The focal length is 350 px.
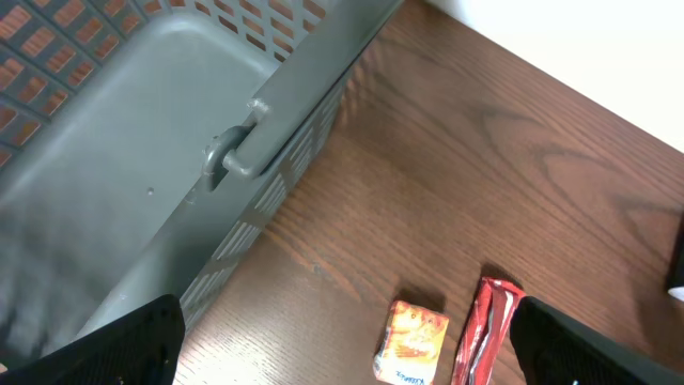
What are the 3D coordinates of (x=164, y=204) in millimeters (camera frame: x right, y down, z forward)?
(-189, 12, 359)

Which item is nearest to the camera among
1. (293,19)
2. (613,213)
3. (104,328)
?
(104,328)

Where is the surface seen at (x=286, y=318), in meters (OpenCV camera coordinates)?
(-0.060, 0.127, 0.353)

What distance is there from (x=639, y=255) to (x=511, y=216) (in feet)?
0.502

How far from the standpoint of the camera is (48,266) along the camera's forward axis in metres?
0.340

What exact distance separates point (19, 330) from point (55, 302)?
3.6 centimetres

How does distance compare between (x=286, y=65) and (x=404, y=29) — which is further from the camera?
(x=404, y=29)

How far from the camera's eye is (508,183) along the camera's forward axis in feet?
1.297

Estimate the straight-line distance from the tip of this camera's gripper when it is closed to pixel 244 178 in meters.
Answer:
0.087

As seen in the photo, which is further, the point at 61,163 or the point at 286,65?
the point at 61,163

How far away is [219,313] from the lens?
0.350 metres

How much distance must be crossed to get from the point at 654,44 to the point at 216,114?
443 mm

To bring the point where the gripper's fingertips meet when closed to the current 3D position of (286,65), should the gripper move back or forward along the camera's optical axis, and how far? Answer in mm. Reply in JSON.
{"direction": "forward", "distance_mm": 77}

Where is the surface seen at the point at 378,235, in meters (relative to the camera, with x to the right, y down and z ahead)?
(0.036, 0.046, 0.374)

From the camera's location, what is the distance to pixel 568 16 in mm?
350

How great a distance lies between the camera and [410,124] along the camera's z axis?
402mm

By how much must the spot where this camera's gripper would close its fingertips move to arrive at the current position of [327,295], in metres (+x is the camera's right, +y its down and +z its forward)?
(-0.018, 0.072, 0.264)

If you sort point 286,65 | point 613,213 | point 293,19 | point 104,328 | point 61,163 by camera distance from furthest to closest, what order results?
1. point 613,213
2. point 61,163
3. point 293,19
4. point 286,65
5. point 104,328

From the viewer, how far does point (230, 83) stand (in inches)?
15.42

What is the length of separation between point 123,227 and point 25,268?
98mm

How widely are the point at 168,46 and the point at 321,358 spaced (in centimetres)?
38.3

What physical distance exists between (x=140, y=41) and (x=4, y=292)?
291 mm

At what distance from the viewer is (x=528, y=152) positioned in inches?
15.92

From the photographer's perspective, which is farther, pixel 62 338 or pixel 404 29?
pixel 404 29

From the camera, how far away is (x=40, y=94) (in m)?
0.323

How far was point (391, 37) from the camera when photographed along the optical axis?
16.62 inches

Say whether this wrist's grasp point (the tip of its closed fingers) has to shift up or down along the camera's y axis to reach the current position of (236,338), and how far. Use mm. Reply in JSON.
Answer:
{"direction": "down", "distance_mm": 112}
